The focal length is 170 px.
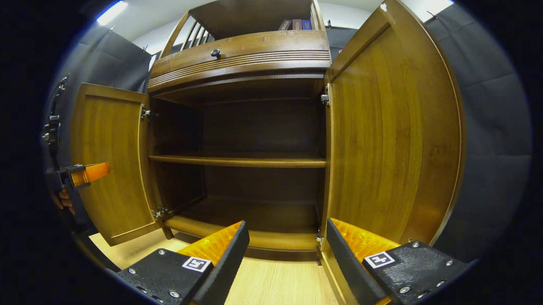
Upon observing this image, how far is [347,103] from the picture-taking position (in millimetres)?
218

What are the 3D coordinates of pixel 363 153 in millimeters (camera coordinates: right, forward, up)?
(110, 178, -3)

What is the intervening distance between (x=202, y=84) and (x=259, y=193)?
592mm

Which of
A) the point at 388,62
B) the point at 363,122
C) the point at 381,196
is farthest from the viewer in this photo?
the point at 363,122

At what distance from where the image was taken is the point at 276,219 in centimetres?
58.5

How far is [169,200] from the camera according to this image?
520mm

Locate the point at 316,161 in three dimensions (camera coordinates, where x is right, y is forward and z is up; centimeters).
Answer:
(9.8, 35.3, -2.2)

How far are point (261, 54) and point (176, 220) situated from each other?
662 millimetres

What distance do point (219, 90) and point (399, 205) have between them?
49.5 centimetres

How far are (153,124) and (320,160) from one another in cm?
52.4

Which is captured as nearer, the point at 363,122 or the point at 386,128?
the point at 386,128

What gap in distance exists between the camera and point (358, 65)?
15.8cm

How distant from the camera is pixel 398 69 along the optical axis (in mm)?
87

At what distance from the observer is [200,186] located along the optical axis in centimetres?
76.0

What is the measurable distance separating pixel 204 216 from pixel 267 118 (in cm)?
53.0

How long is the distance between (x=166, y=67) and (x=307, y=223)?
0.756 m

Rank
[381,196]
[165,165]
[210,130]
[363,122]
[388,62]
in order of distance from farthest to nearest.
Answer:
1. [210,130]
2. [165,165]
3. [363,122]
4. [381,196]
5. [388,62]

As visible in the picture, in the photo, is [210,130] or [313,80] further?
[210,130]

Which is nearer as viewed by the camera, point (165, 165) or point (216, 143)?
point (165, 165)

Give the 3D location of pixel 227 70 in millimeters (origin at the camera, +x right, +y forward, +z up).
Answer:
(-105, 330, 212)

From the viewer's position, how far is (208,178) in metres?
0.794

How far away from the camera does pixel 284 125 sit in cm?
68.0

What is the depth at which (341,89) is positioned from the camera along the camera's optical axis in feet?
0.765
